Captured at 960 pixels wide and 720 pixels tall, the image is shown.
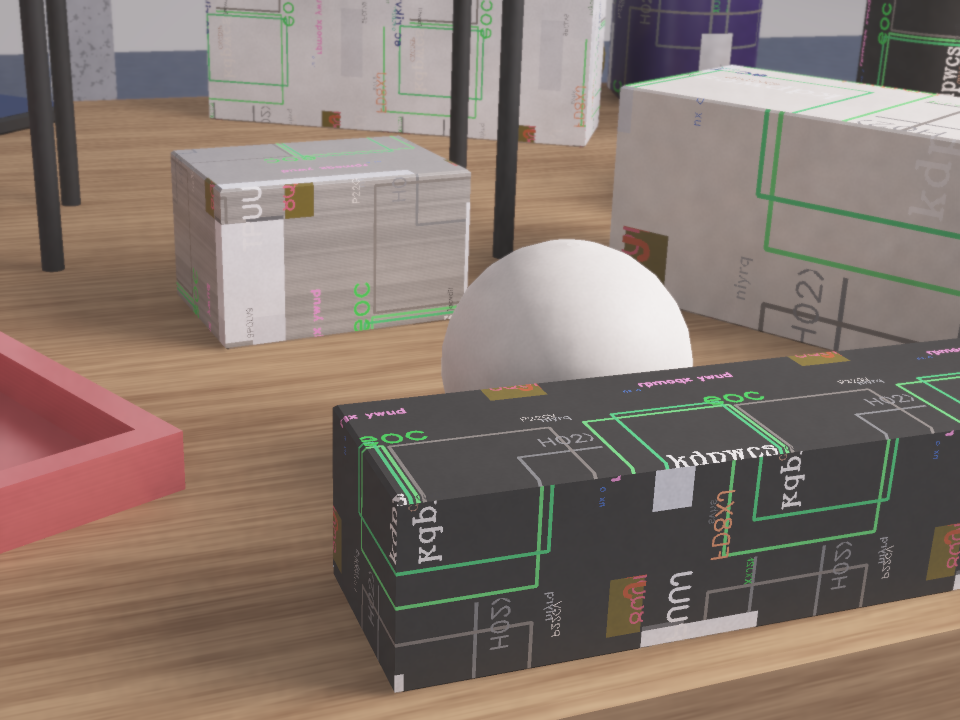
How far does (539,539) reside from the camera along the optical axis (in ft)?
0.762

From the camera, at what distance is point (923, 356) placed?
292mm

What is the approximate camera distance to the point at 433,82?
0.667 metres

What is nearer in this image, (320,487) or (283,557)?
(283,557)

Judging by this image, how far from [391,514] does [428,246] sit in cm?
19.0

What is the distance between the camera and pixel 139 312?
41.5cm

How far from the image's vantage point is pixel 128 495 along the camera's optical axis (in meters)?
0.293

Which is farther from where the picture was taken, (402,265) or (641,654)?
(402,265)

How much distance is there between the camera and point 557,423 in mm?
252

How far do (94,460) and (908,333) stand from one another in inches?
9.03

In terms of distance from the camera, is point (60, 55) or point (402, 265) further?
point (60, 55)

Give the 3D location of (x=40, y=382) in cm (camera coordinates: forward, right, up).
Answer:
(32.7, -10.7, -0.5)

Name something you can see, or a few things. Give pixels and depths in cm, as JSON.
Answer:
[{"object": "box", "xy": [318, 237], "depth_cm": 38.7}]

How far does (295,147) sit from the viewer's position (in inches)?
16.67

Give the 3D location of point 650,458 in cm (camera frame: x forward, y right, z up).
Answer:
(23.9, 3.0, -1.7)

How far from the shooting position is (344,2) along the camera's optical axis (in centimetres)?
66.2

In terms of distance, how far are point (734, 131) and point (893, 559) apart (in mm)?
178

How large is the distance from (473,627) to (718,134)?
0.726ft
